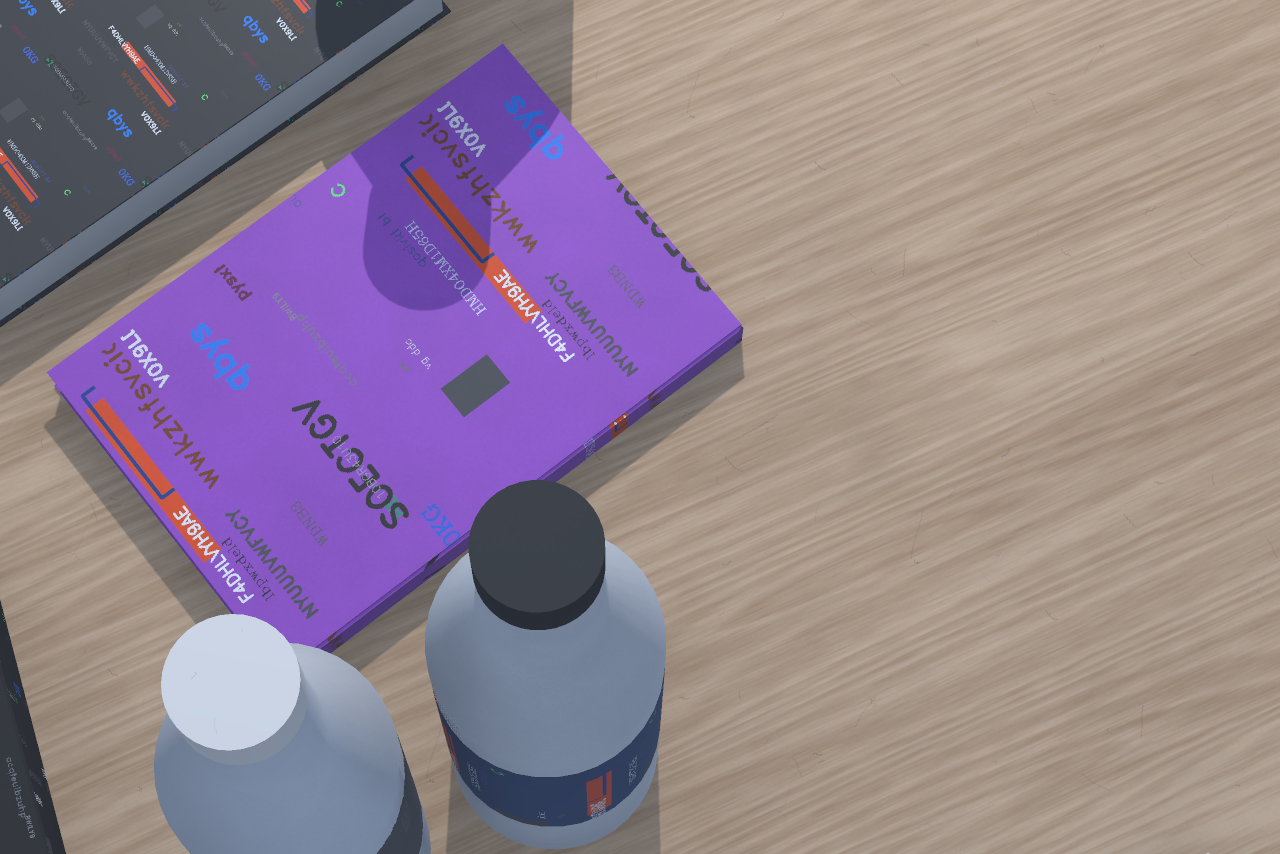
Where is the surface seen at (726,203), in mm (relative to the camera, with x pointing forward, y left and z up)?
(930, -27, 69)

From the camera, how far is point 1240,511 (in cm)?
90.2

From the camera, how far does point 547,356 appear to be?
900 millimetres

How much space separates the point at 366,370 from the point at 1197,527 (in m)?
0.253

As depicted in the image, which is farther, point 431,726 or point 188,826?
point 431,726

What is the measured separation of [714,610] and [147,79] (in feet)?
0.771

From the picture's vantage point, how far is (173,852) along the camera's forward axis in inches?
34.22

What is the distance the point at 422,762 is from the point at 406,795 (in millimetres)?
110

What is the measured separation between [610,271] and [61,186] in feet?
0.546

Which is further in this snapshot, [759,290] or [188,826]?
[759,290]

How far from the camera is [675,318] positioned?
35.58 inches

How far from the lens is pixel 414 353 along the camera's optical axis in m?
0.900

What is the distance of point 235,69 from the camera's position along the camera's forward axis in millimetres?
913

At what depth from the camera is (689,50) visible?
0.944 meters

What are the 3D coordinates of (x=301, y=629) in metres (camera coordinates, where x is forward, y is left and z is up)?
(0.875, 0.098, -0.059)

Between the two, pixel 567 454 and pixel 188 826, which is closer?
pixel 188 826

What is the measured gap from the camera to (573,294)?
90.6 centimetres
